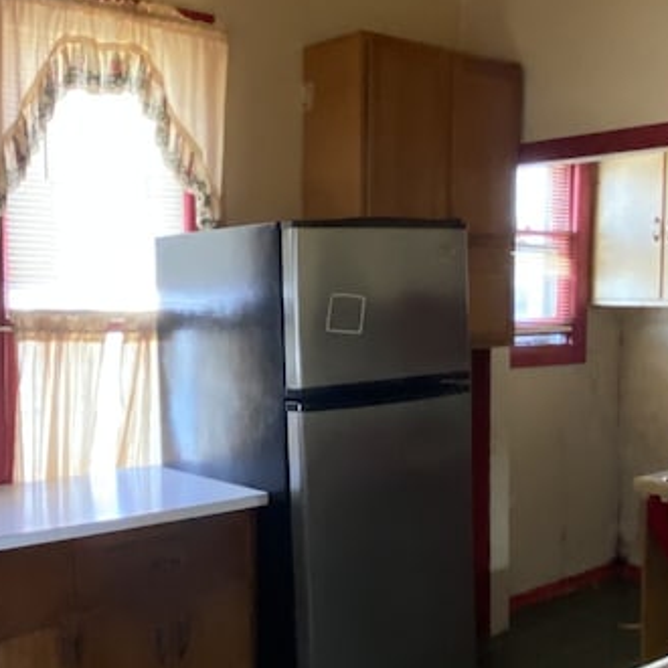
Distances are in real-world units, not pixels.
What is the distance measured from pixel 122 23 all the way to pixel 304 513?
1.52 meters

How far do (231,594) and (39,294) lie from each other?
1006 millimetres

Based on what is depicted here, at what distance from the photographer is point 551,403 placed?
4704 millimetres

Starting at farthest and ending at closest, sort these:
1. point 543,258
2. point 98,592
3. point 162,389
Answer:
point 543,258
point 162,389
point 98,592

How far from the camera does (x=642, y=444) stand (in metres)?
4.99

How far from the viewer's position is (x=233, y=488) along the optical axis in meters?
2.78

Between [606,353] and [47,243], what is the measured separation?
2.99m

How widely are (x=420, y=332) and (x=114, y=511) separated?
972 millimetres

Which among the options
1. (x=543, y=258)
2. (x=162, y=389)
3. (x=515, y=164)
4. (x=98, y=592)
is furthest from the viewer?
(x=543, y=258)

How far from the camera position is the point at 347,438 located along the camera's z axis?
2.73 meters

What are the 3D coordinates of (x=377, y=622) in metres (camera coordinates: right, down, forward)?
(0.12, 0.79, 2.82)

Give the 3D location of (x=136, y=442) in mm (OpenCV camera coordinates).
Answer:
(-605, 332, 3121)

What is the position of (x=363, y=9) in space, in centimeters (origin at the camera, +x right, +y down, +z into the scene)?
(10, -118, 373)

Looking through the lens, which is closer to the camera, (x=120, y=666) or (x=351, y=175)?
(x=120, y=666)

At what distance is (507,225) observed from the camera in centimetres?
384

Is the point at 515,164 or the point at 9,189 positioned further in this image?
the point at 515,164

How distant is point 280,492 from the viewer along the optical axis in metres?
2.72

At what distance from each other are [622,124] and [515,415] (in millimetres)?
1426

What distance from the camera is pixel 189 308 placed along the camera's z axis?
2.97 metres

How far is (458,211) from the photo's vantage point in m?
3.67

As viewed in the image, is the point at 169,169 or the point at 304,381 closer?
the point at 304,381

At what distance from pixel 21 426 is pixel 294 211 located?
1223mm

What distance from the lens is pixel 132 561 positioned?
2512mm
